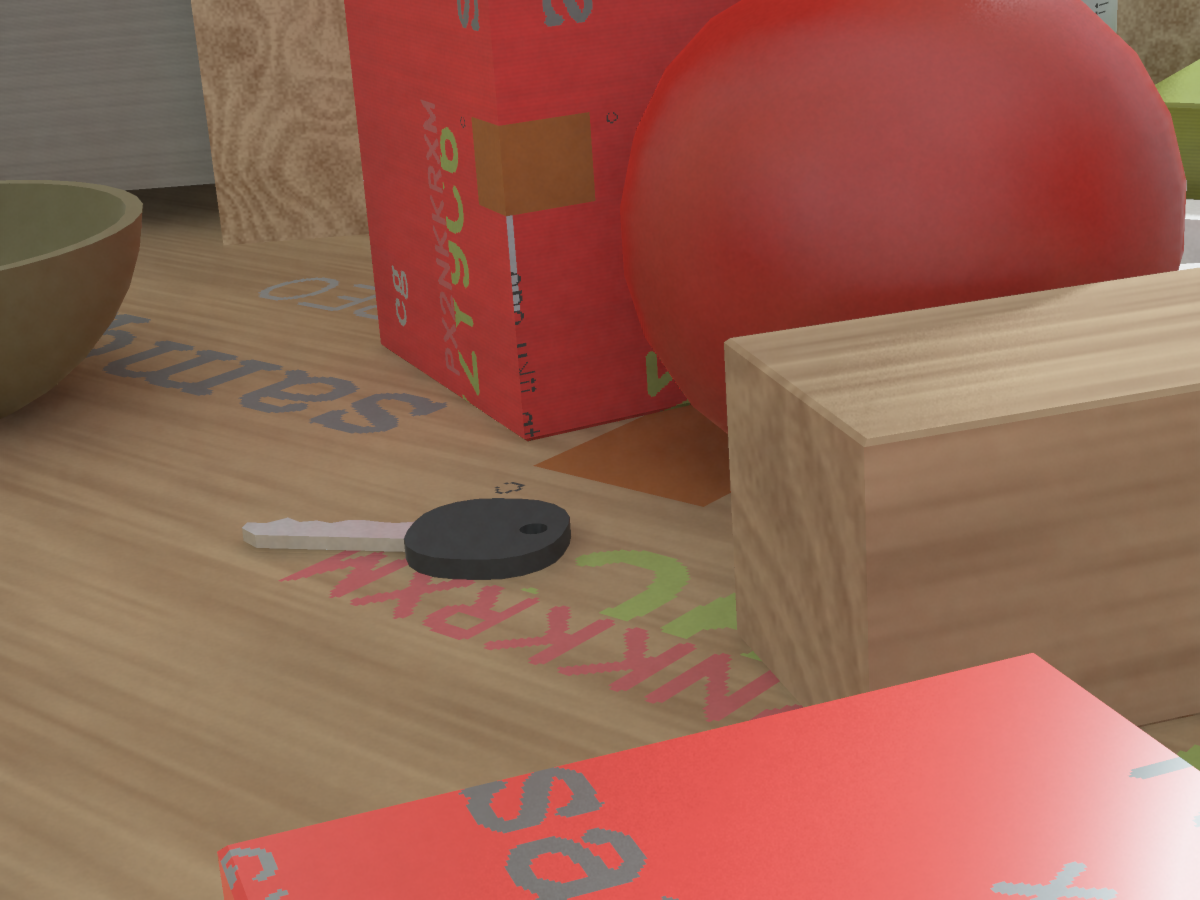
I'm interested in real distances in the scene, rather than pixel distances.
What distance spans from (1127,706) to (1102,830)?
7.0 cm

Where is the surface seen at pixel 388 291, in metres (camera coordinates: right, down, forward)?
(-0.039, -0.029, 0.363)

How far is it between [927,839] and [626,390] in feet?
0.595

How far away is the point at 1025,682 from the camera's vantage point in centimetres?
16.9

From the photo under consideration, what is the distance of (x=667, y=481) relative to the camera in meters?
0.297

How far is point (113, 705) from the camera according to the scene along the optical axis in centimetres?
23.7

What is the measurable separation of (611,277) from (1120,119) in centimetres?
9.0

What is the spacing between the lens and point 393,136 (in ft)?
1.126

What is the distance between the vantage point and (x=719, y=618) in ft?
0.818

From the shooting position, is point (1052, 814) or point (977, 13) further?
point (977, 13)

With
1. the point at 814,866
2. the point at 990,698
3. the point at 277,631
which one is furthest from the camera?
the point at 277,631

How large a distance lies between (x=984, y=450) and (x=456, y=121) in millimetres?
142

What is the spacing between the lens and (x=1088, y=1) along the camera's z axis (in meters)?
0.378

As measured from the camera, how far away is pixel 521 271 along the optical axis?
0.308 m

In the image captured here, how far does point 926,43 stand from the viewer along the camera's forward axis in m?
0.251

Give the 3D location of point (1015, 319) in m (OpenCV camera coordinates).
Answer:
(0.049, -0.015, 0.230)

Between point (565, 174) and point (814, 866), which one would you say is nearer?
point (814, 866)

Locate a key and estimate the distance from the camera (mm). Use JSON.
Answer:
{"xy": [442, 538], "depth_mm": 273}
